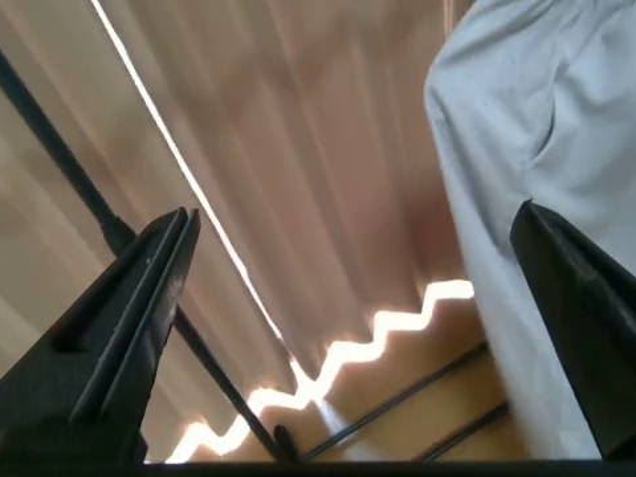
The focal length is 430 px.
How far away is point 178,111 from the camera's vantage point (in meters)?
0.652

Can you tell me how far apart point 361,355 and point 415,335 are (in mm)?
174

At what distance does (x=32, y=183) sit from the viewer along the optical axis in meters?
0.628

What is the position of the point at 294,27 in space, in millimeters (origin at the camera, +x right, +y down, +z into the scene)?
(-36, -323, 653)

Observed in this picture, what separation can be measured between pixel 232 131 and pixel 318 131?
0.155 metres

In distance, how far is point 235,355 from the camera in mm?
965

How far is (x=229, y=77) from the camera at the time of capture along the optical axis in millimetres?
655

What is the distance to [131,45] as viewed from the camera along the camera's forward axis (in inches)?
22.97

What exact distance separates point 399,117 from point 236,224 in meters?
0.369

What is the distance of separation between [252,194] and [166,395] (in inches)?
19.24

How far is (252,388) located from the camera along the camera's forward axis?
104.6 cm

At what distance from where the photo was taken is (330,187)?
32.92 inches

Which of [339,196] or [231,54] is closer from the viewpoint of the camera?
[231,54]

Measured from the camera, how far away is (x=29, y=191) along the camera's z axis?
632 millimetres

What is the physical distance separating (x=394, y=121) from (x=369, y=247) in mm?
289

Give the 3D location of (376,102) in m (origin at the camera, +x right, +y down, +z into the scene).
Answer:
(0.107, -0.248, 0.781)

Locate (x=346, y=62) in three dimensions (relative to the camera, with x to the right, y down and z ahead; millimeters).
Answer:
(47, -294, 715)

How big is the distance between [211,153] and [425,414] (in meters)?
0.797

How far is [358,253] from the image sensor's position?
38.15 inches

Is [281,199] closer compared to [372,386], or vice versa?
[281,199]
